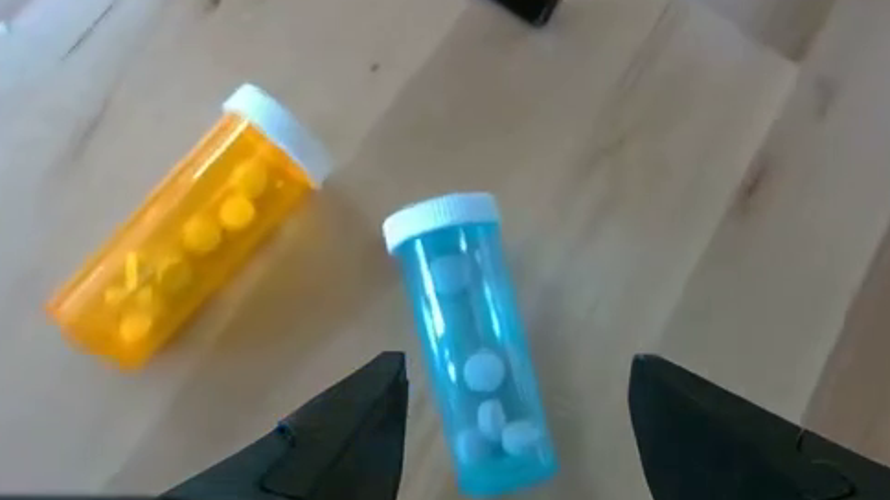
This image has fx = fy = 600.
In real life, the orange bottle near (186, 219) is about 6.4cm long.
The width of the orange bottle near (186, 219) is 2.4cm.
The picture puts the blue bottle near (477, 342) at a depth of 12.9cm.
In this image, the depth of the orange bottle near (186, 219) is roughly 12.7cm.
